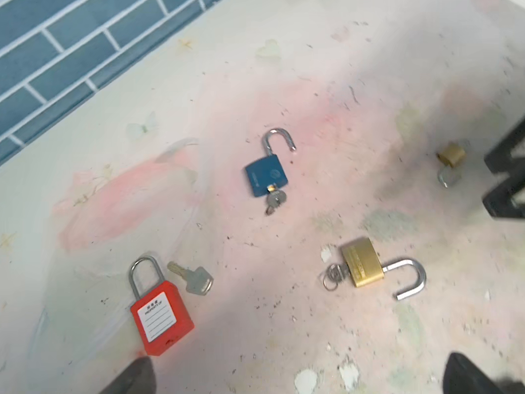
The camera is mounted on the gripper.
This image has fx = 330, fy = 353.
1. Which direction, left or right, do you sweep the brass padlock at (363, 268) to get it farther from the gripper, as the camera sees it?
right
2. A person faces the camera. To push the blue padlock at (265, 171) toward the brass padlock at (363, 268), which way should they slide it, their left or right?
left
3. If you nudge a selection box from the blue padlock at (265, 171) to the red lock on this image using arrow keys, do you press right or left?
left
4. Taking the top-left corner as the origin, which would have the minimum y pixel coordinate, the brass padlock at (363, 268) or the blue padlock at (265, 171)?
the blue padlock
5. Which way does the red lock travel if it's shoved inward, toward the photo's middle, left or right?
right
